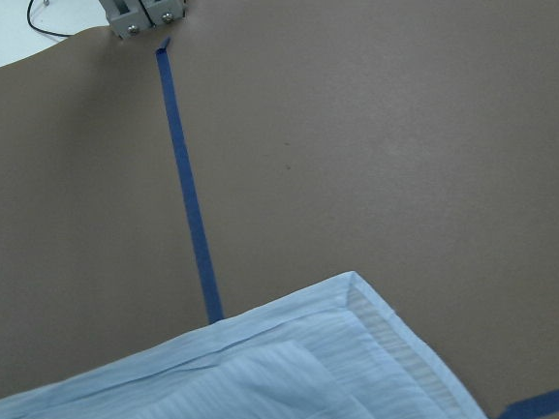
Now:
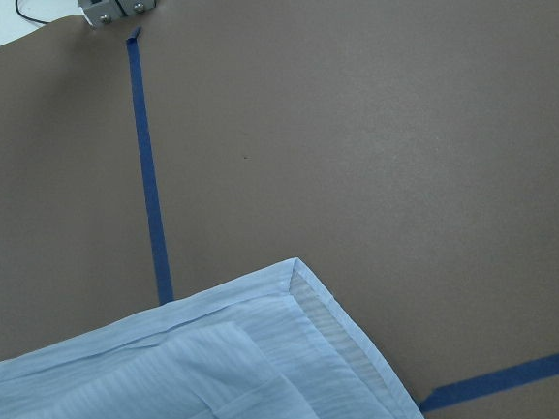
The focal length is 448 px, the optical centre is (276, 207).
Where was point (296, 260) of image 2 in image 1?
[353, 274]
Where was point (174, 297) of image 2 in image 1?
[225, 314]
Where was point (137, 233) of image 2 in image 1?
[181, 249]
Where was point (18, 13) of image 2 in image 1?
[31, 26]
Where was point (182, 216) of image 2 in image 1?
[227, 230]
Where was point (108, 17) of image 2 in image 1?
[136, 28]
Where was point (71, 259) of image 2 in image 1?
[113, 278]
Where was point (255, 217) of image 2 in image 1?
[304, 229]
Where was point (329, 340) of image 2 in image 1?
[394, 357]
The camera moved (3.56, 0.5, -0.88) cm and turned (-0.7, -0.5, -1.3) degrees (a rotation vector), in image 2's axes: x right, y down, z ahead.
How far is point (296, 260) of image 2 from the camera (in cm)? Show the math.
Same point in image 1: (353, 274)
Lens distortion: small
Without the rotation = (353, 274) rotated by (0.7, 0.5, 1.3) degrees = (355, 270)
Shift in x = 355 − 296 = 59 px
Pixels from centre = 355 − 276 = 79 px
Depth = (focal length × move right − pixels from centre × move ahead) ÷ shift = (448 × 3.56 − 79 × (-0.88)) ÷ 59 = (1594.88 − (-69.52)) ÷ 59 = 1664.4 ÷ 59 = 28.2 cm
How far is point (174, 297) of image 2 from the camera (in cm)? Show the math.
Same point in image 1: (225, 314)
Lens distortion: small
Without the rotation = (225, 314) rotated by (0.7, 0.5, 1.3) degrees = (227, 307)
Shift in x = 227 − 174 = 53 px
Pixels from centre = 227 − 276 = -49 px
Depth = (focal length × move right − pixels from centre × move ahead) ÷ shift = (448 × 3.56 − (-49) × (-0.88)) ÷ 53 = (1594.88 − 43.12) ÷ 53 = 1551.76 ÷ 53 = 29.3 cm
